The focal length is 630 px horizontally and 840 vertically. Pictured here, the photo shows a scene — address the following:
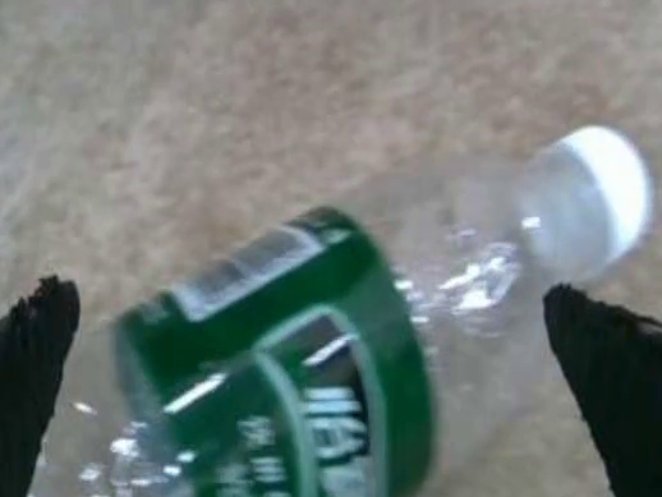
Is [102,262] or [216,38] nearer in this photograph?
[102,262]

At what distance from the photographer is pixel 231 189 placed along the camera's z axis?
21.7cm

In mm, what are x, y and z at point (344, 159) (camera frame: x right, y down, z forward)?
(4, -24, 227)

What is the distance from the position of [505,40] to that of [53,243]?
0.594 ft

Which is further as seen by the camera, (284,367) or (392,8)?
(392,8)

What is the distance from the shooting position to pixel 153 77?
0.783ft

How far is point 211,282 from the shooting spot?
13.6cm

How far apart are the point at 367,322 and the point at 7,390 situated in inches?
2.86

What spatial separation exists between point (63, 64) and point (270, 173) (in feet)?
0.301

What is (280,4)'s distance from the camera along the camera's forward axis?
0.856 feet

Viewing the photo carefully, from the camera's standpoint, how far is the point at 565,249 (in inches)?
6.86

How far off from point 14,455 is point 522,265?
125mm

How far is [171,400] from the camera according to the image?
0.122m

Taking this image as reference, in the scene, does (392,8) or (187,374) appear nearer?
(187,374)

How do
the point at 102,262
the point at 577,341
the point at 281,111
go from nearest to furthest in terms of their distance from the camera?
the point at 577,341, the point at 102,262, the point at 281,111

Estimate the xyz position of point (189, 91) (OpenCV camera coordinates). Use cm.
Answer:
(-5.4, -4.5, 23.7)

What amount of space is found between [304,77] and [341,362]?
0.430 ft

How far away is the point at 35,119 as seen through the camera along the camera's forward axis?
22.6cm

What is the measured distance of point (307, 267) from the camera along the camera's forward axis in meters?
0.137

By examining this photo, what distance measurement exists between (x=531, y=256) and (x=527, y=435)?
0.140 ft

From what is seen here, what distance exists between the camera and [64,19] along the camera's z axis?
0.820 ft

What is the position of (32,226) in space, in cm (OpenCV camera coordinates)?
(-10.2, -0.6, 20.4)

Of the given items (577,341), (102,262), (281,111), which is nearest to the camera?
(577,341)
